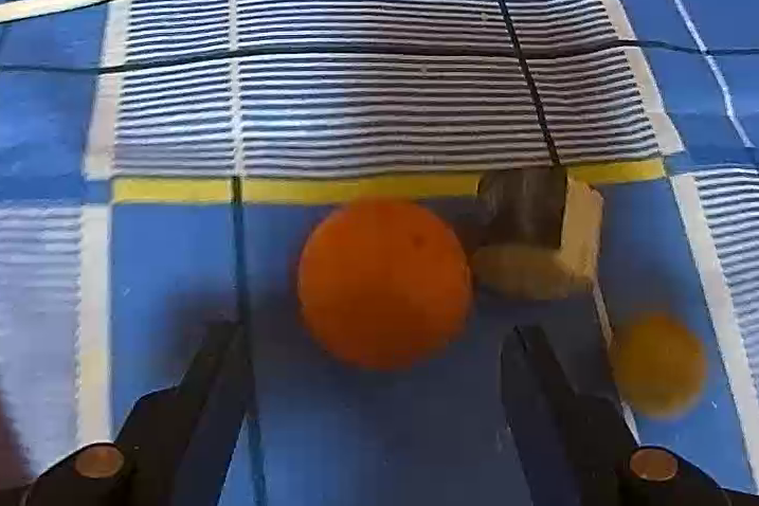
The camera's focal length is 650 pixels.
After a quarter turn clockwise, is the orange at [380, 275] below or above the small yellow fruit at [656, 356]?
above
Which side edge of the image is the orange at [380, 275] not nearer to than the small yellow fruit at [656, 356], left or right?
right
